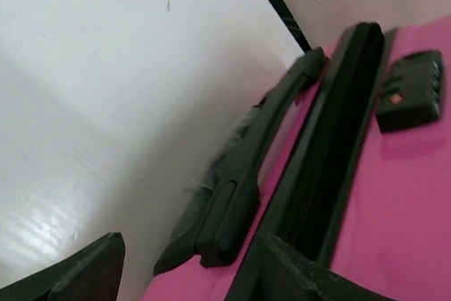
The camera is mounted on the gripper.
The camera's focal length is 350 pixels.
| the black side handle near x=245, y=178 depth along approach from the jaw tips | 4.8cm |
| the black side handle near x=245, y=178 L/R of the gripper | Right |
